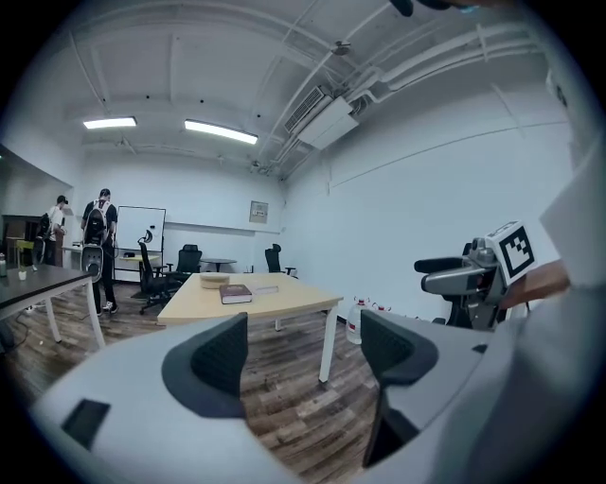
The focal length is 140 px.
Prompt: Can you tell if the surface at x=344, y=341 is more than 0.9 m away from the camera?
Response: yes

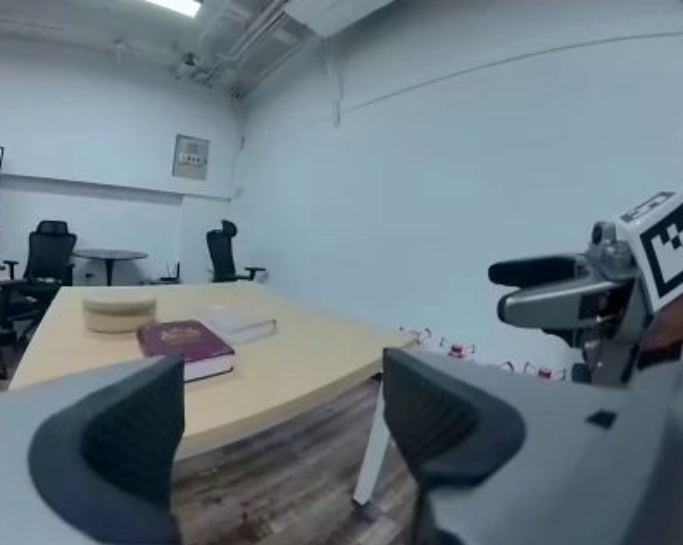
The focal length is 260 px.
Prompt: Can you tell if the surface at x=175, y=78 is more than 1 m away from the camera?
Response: yes

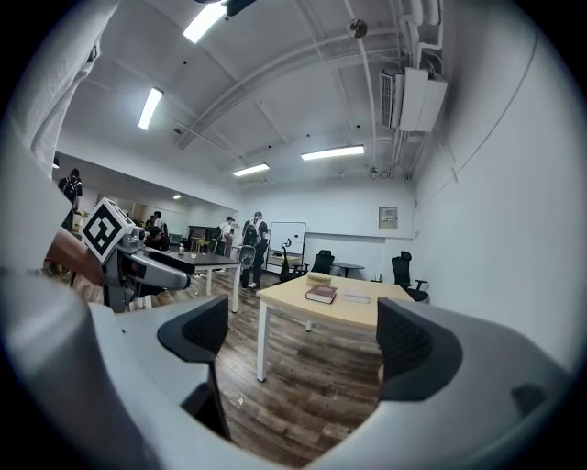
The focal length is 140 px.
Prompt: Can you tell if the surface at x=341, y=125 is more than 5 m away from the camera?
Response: no

